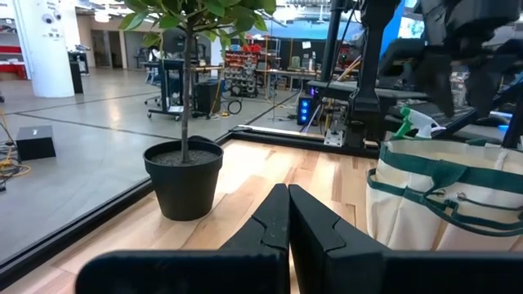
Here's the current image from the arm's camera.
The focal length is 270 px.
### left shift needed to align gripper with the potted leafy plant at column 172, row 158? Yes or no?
yes

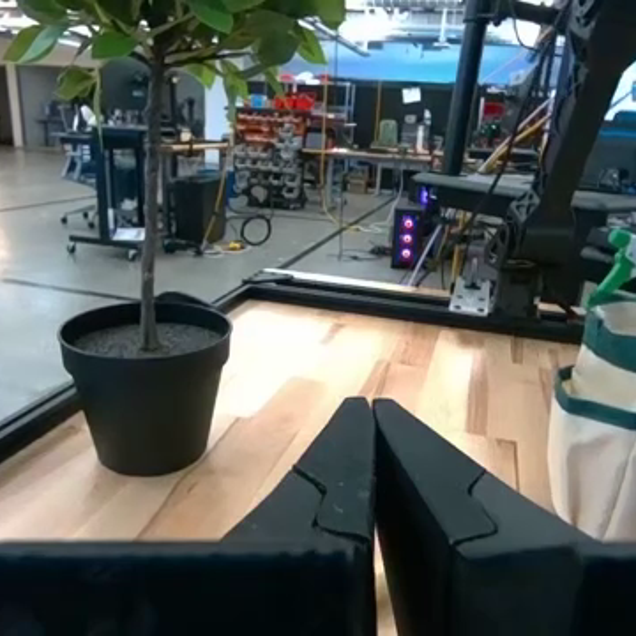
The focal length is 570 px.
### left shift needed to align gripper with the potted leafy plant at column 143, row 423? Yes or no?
yes

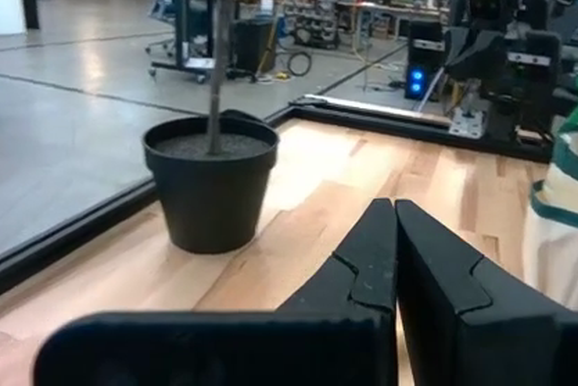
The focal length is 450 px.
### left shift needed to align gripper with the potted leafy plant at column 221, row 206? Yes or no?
yes

